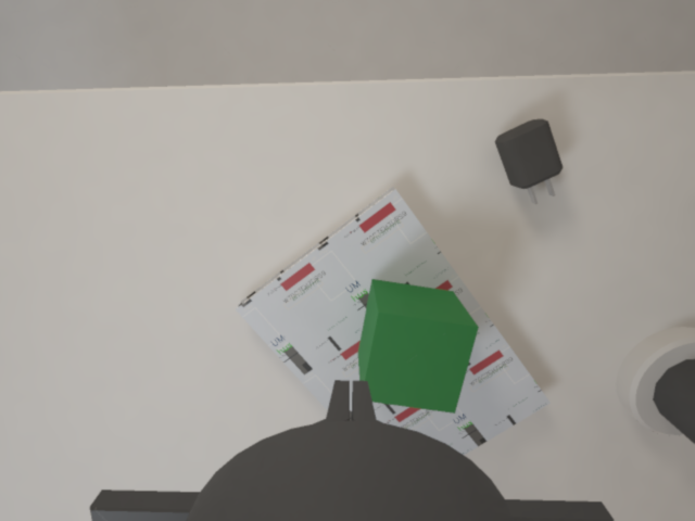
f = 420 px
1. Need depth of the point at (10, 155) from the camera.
294 mm
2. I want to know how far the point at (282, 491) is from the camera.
72 mm
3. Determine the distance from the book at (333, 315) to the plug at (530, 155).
173 mm
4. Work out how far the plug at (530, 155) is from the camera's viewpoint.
272 mm
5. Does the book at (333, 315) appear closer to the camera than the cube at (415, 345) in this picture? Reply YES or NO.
NO
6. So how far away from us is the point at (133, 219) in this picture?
308 mm
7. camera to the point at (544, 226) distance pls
312 mm
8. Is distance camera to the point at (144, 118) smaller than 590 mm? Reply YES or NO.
YES
